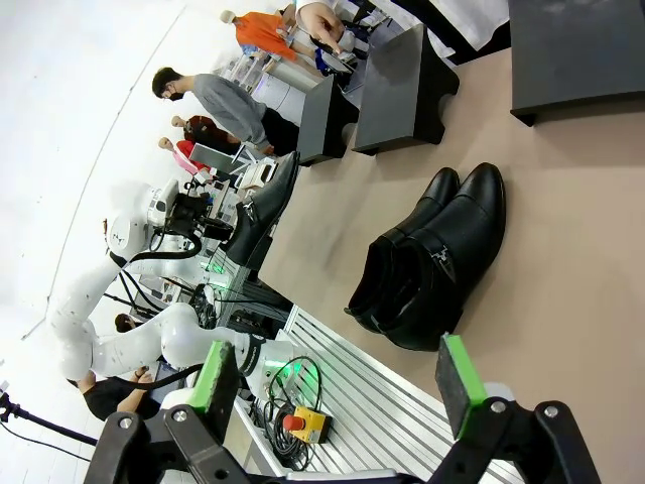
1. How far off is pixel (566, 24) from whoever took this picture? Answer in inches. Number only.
12.6
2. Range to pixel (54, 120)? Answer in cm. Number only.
362.9
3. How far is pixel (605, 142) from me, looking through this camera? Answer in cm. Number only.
33.3
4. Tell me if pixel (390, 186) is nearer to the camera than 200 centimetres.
Yes
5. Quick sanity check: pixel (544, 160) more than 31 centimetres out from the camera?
Yes
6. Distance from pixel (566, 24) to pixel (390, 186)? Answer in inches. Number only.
18.2
